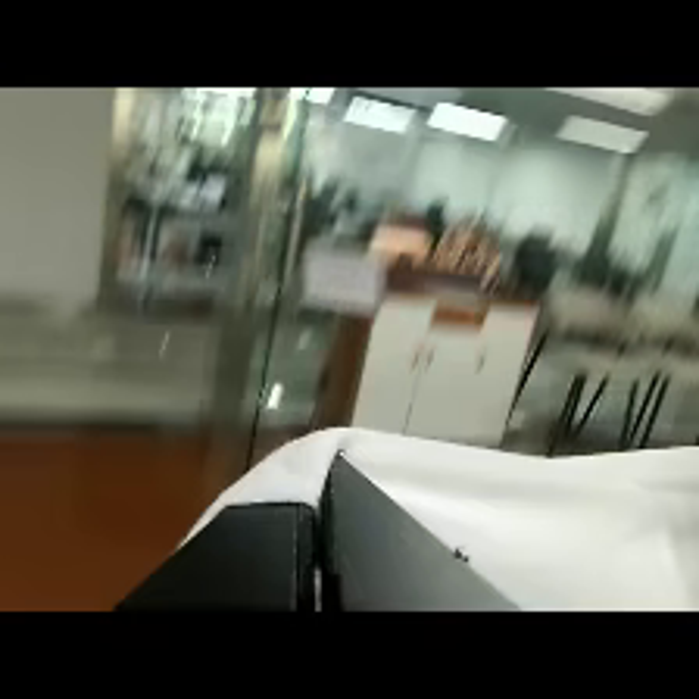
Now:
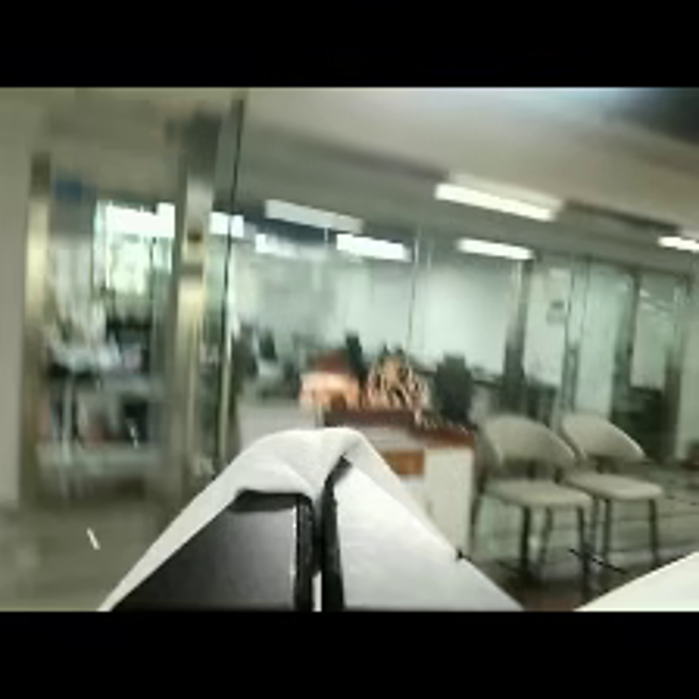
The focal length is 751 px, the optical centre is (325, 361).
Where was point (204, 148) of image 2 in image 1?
out of view
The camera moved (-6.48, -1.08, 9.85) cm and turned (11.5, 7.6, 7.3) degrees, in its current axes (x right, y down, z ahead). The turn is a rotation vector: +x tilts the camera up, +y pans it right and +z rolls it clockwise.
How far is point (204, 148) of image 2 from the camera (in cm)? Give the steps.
In image 1: out of view, so can't triangulate
Depth by eye ≈ 240.5 cm
